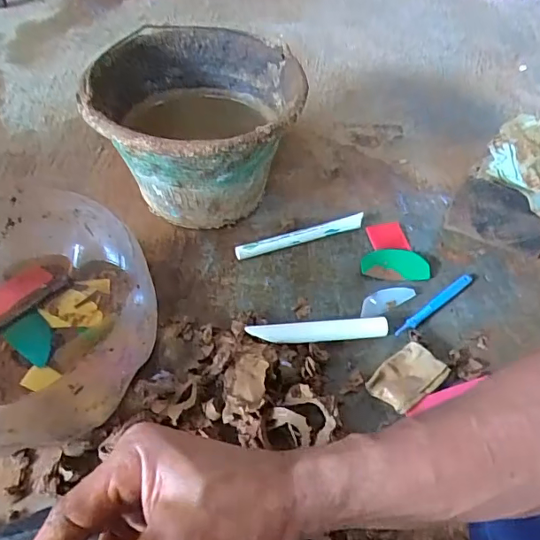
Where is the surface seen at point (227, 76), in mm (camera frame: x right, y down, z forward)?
(-58, -265, 679)

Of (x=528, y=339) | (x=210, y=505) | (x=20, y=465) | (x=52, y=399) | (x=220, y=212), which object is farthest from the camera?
(x=220, y=212)

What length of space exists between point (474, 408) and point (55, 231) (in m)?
0.462

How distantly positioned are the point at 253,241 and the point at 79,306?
22.1 cm

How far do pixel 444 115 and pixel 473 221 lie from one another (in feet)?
0.981

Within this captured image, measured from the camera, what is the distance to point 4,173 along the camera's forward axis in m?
0.726

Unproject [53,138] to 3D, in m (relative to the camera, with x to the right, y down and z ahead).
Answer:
(-0.337, -0.205, 0.772)

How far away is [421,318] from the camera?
1.814 ft

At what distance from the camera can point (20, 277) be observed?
565 mm

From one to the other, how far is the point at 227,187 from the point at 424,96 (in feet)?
1.638

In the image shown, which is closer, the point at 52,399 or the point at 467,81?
the point at 52,399

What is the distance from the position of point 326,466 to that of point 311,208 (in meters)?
0.459

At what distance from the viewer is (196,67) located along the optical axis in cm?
68.1

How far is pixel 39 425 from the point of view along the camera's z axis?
384 millimetres

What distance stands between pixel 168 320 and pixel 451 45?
794 mm

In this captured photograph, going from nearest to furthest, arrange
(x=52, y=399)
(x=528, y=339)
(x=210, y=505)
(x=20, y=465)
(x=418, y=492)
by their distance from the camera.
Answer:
1. (x=210, y=505)
2. (x=418, y=492)
3. (x=52, y=399)
4. (x=20, y=465)
5. (x=528, y=339)

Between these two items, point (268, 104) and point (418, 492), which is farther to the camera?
point (268, 104)

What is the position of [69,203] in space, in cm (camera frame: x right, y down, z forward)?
(-20.9, -7.0, 51.6)

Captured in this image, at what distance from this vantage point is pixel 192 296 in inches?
22.94

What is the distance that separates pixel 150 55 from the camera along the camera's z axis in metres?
0.662

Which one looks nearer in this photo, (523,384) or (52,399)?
(523,384)

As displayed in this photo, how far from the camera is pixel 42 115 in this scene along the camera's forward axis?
0.828 m

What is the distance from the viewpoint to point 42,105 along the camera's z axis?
0.853m
